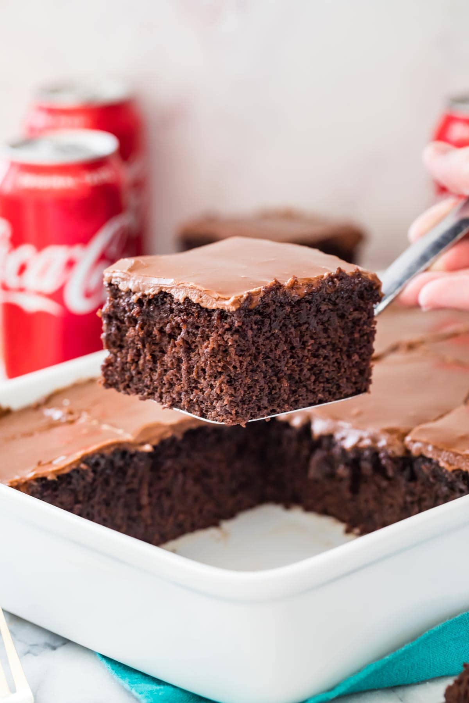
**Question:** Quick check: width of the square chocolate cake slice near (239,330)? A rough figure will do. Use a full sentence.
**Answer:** The real-world width of the square chocolate cake slice near (239,330) is close to 7 centimetres.

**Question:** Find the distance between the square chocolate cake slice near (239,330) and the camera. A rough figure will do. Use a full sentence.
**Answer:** Judging by eye, the square chocolate cake slice near (239,330) is 46 centimetres from the camera.

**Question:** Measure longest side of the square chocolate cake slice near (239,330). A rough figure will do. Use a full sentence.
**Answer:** Lengthwise, the square chocolate cake slice near (239,330) comes in at around 10 centimetres.

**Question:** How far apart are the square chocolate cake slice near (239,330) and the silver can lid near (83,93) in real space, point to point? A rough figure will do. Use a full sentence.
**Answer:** Measured point to point, the square chocolate cake slice near (239,330) and the silver can lid near (83,93) are 30 centimetres apart.

